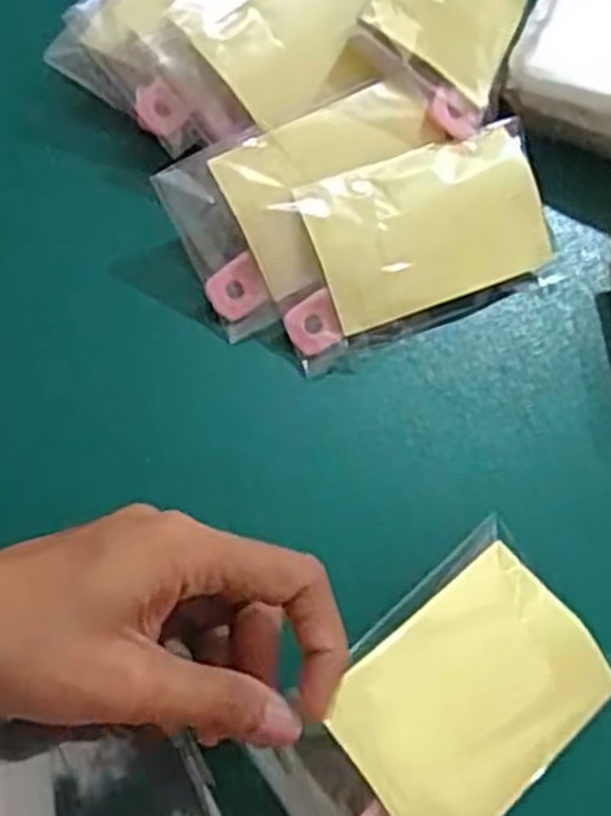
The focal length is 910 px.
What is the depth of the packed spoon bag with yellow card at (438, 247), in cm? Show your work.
Endpoints: (322, 271), (540, 198)
Actual size: about 8.9 cm
Apparent size = sqrt((540 - 322)^2 + (271 - 198)^2) = 230 px
Distance from the camera = focal length * actual size / apparent size = 910 * 8.9 / 230 = 35.2 cm
